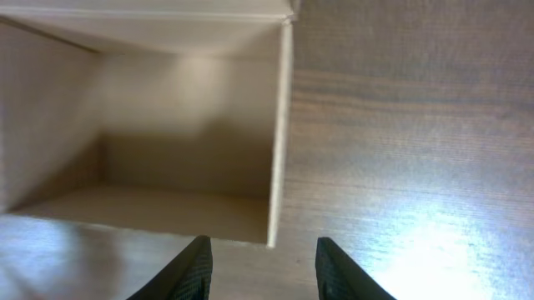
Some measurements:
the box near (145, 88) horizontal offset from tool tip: Left by 11.9 cm
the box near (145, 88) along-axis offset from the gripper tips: 19.5 cm
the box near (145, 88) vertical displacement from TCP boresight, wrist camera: Up by 1.5 cm
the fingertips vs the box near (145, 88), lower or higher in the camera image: Lower
